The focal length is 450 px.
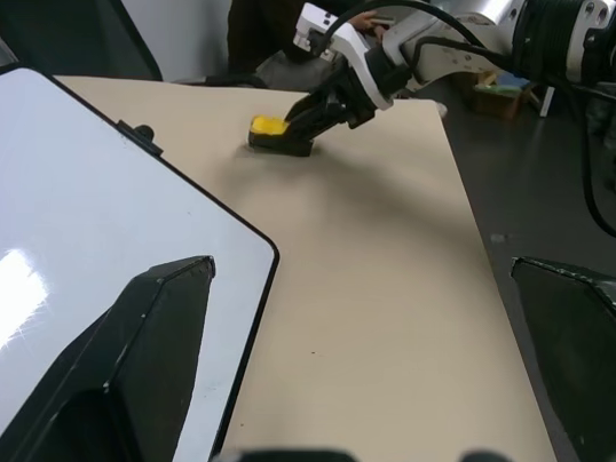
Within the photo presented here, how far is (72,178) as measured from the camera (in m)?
0.249

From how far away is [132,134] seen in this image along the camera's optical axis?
11.99 inches

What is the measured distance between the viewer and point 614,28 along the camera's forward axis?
27.7 cm

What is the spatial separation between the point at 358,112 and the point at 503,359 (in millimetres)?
267

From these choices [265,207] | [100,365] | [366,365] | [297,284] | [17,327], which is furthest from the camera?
[265,207]

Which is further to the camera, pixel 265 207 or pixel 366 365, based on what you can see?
pixel 265 207

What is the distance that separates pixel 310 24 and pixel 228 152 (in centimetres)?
15.2

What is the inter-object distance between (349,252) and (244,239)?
3.08 inches

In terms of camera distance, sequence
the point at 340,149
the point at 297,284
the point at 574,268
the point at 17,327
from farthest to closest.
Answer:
the point at 340,149, the point at 297,284, the point at 17,327, the point at 574,268

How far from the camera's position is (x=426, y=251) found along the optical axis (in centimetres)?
33.4

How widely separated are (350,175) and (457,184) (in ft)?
0.326

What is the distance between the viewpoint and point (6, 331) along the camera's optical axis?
18.1 centimetres

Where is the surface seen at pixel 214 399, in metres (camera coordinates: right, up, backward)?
(-0.046, -0.083, -0.221)

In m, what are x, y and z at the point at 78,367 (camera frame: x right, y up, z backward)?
(-0.031, -0.019, -0.062)

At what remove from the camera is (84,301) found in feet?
0.685

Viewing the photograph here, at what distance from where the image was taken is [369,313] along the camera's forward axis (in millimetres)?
281

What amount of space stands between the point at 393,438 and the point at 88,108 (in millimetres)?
268

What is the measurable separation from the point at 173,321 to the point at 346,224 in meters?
0.290

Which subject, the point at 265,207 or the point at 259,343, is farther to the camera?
the point at 265,207

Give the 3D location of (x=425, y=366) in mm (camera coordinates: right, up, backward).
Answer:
(65, -76, -247)

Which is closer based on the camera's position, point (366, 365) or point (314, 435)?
point (314, 435)

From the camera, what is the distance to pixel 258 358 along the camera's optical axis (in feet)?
0.827

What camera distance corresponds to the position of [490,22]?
1.055ft
